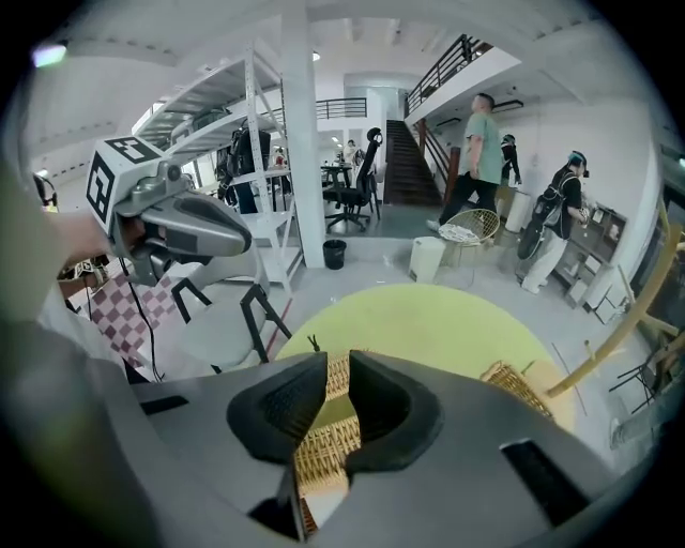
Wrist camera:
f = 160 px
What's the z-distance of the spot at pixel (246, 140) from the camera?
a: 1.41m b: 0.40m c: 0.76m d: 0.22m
c: 0.76m
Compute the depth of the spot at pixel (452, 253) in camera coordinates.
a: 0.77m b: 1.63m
b: 1.63m
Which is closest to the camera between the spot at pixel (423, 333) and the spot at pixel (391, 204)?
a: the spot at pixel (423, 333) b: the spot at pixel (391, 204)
a: the spot at pixel (423, 333)
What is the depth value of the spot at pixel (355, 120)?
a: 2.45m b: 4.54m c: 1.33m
b: 4.54m
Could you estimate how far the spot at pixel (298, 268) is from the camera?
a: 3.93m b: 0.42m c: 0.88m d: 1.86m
d: 1.86m
